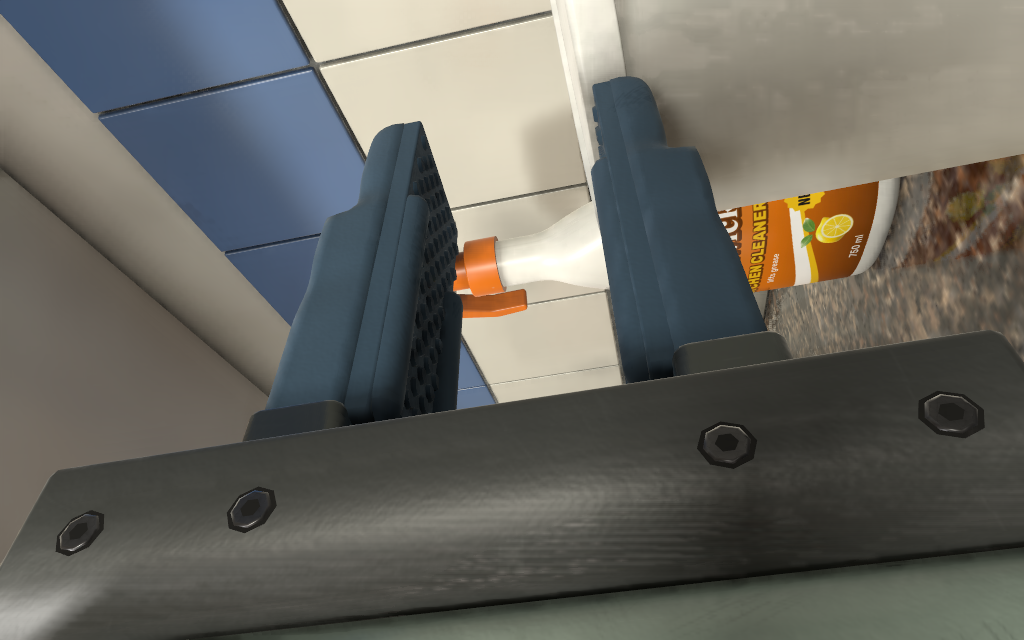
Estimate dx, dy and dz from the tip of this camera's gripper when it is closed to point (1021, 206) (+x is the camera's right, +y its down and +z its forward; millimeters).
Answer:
(179, -8, 109)

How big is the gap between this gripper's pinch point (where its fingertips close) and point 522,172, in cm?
38.7

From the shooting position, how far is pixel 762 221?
365 mm

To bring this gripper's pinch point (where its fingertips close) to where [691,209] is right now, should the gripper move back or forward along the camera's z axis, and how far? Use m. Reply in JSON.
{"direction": "back", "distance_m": 0.048}

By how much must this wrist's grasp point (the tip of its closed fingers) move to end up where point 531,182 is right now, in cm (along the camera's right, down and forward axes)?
(1.3, -6.9, 38.9)

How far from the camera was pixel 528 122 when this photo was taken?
0.489 metres

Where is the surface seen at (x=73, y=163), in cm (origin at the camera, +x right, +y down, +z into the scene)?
(-30.1, -10.7, 50.0)

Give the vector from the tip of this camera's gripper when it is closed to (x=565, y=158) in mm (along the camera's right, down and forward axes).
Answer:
(37, -83, 370)

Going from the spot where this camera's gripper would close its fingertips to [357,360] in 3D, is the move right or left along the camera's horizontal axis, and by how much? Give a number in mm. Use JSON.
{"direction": "left", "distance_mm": 22}

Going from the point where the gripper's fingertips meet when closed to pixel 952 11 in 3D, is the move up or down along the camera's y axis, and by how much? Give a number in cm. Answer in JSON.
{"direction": "up", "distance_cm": 2.5}

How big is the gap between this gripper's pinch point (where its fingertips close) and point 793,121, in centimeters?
5.7

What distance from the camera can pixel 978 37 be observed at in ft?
0.457

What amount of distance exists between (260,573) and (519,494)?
23 mm

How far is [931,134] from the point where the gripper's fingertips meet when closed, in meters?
0.090

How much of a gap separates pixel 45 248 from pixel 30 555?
54.4 centimetres

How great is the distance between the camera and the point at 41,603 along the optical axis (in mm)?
65

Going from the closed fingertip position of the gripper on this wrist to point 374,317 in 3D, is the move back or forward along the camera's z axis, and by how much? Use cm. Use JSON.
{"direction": "back", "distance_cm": 4.9}

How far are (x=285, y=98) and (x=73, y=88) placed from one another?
124mm

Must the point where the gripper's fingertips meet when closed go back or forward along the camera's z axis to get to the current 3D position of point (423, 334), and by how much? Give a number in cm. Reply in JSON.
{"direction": "back", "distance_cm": 3.2}

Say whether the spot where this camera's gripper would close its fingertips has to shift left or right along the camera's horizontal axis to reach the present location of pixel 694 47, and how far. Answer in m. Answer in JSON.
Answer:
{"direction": "right", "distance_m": 0.034}
